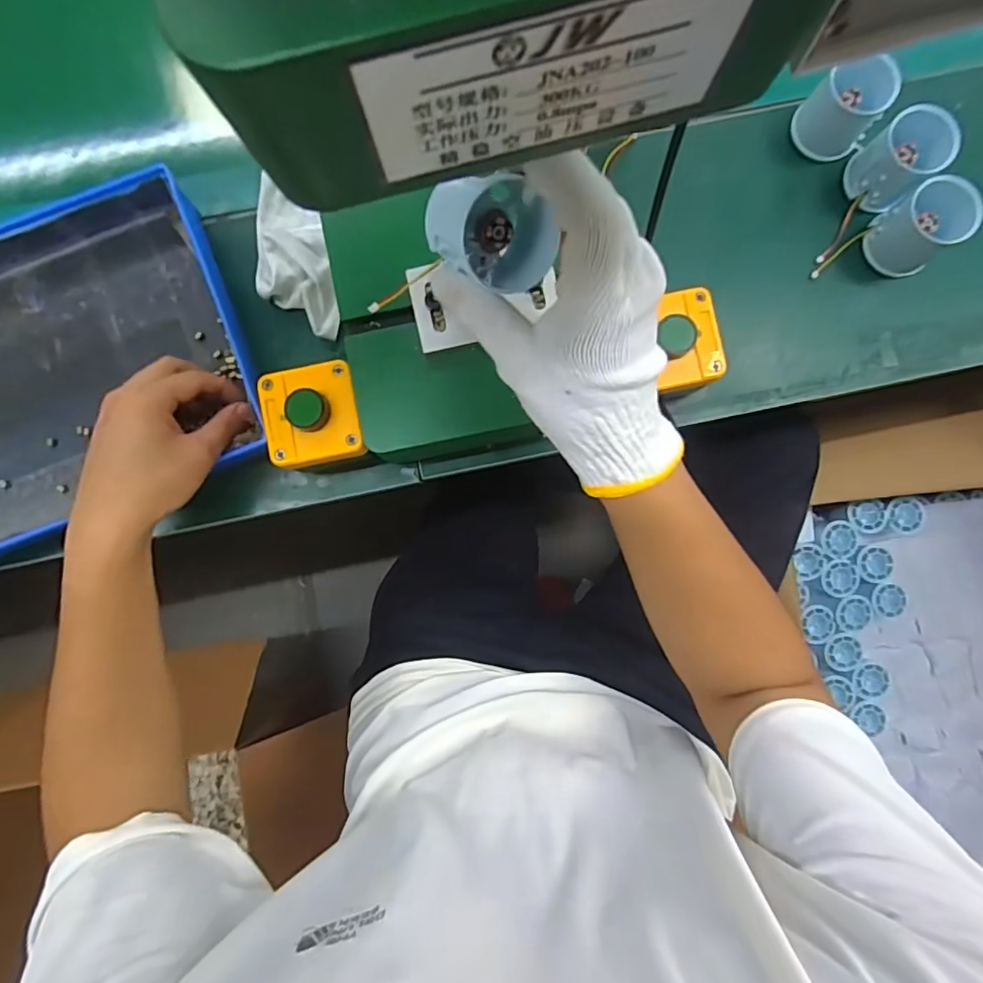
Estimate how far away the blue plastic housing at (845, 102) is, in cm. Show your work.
Endpoints: (888, 54), (803, 156)
Real size ~ 10.3 cm
Apparent size = sqrt((888 - 803)**2 + (156 - 54)**2) = 133 px
Focal length ~ 540 px
Depth = focal length * real size / apparent size = 540 * 10.3 / 133 = 41.8 cm
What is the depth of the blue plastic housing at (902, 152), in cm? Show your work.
Endpoints: (850, 200), (947, 111)
Real size ~ 10.3 cm
Apparent size = sqrt((947 - 850)**2 + (200 - 111)**2) = 132 px
Depth = focal length * real size / apparent size = 540 * 10.3 / 132 = 42.1 cm
